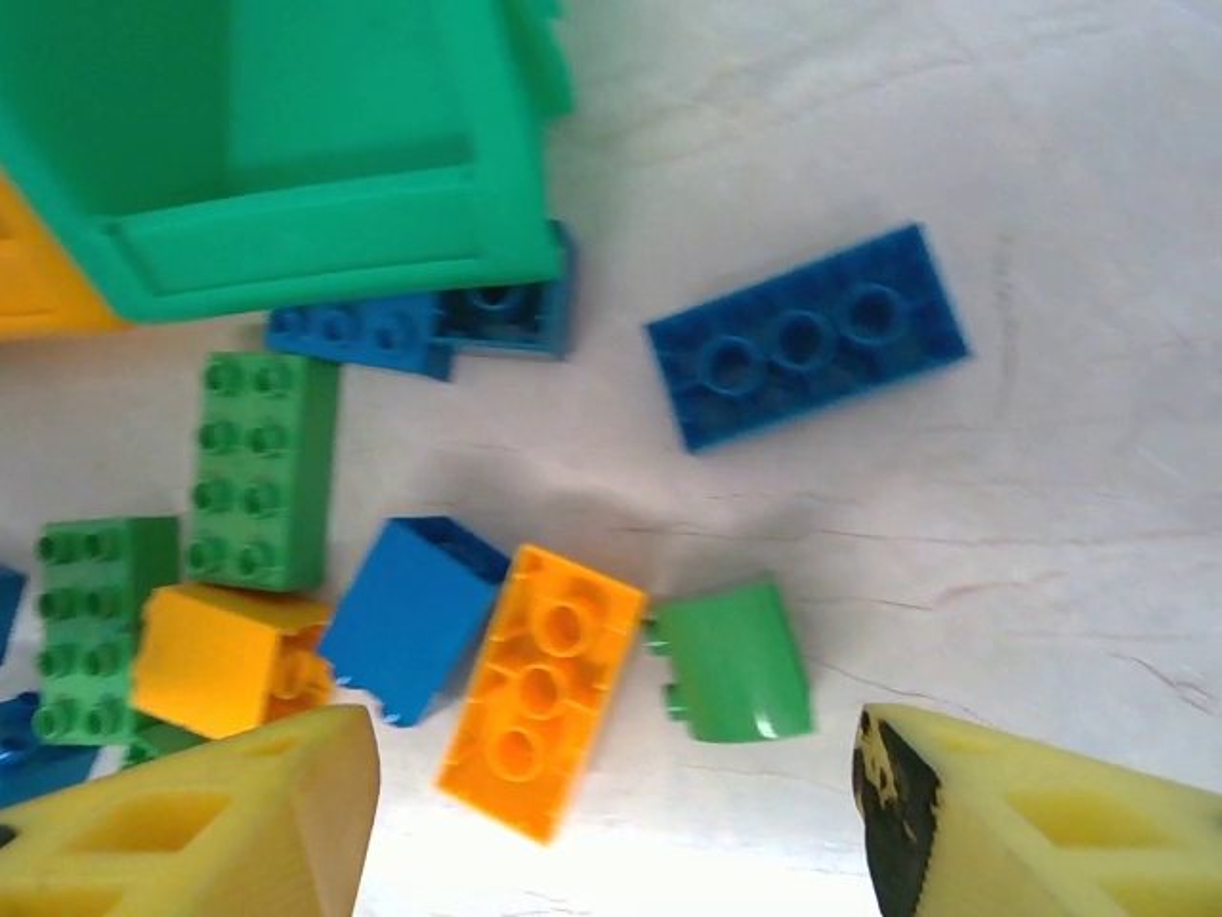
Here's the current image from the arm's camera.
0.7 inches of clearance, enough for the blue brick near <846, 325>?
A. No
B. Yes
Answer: A
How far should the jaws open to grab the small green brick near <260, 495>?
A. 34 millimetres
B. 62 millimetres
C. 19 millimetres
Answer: A
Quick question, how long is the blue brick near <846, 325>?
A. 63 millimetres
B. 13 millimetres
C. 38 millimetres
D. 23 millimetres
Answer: A
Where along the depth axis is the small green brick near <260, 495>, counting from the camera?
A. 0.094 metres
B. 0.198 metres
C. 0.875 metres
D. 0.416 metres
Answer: B
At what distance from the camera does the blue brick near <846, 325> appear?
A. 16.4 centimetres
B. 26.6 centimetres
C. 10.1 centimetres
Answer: A
